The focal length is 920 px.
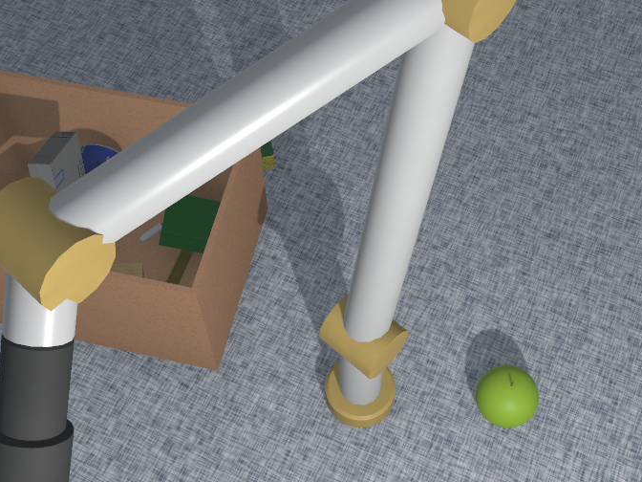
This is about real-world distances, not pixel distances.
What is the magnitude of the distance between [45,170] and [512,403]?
0.626 meters

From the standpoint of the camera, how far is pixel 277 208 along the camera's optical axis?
134.4cm

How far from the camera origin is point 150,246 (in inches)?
51.58

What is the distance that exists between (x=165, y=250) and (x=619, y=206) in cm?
65.7

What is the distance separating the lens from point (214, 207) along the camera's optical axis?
129.2 centimetres

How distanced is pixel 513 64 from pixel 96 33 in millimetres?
685

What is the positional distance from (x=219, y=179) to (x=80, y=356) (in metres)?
0.307

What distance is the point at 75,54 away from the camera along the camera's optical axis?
59.10 inches

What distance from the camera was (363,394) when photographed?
1121 millimetres

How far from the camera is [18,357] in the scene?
25.92 inches

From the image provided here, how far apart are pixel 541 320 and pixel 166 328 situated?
0.501 metres

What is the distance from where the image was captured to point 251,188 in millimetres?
1208

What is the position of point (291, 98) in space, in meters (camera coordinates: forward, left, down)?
(0.636, 0.020, -0.098)

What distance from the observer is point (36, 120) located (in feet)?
4.153

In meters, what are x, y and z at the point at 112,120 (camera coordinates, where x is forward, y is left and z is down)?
(1.225, 0.280, -0.161)

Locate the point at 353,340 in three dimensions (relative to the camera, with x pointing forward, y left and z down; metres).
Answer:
(1.002, -0.035, 0.109)

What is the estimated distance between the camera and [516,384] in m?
1.124
